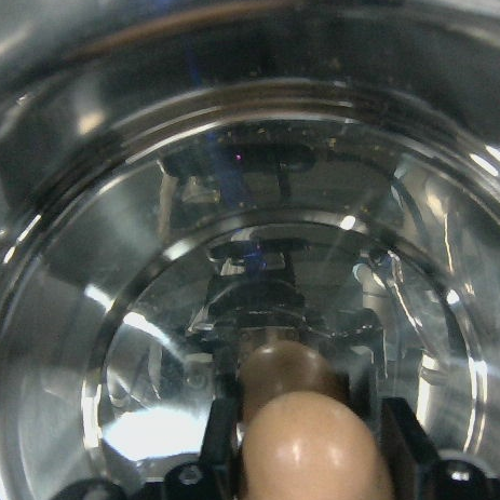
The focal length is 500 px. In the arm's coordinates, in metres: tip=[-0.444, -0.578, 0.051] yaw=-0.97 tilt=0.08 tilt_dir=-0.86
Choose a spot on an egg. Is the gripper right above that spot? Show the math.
Egg: at (315, 450)
Where the gripper would land: (308, 427)
Error right in the picture ≈ -0.003 m
Error up in the picture ≈ 0.009 m, ignoring height (the point only appears below the landing spot because of the viewpoint)
Picture right, in the arm's axes = (cos(yaw), sin(yaw)) = (cos(-0.97), sin(-0.97)) = (0.565, -0.825)
Picture up, in the arm's axes = (-sin(yaw), cos(yaw)) = (0.825, 0.565)
Move = error right × picture right + error up × picture up = -0.003 × (0.565, -0.825) + 0.009 × (0.825, 0.565) = (0.006, 0.008) m
New position = tip + move = (-0.444, -0.578) + (0.006, 0.008) = (-0.438, -0.570) m
Length of the move = √(0.006² + 0.008²) = 0.010 m
Lined up (within 0.02 m)? 0.010 < 0.02, so yes
